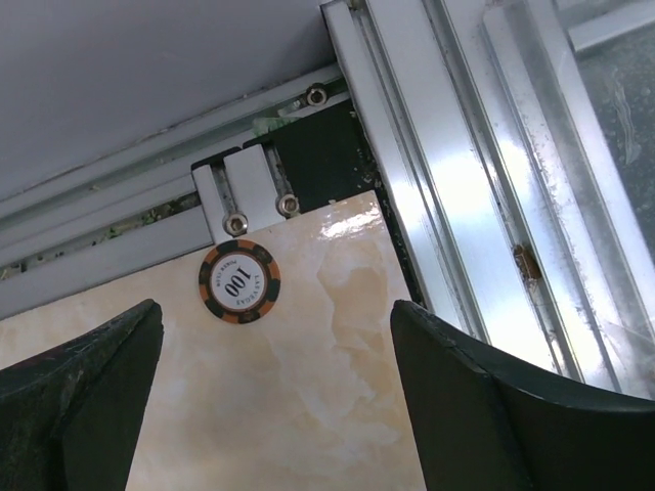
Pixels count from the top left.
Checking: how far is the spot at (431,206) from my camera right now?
7.9 inches

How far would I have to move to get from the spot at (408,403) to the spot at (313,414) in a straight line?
3.3 inches

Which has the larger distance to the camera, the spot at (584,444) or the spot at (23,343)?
The spot at (23,343)

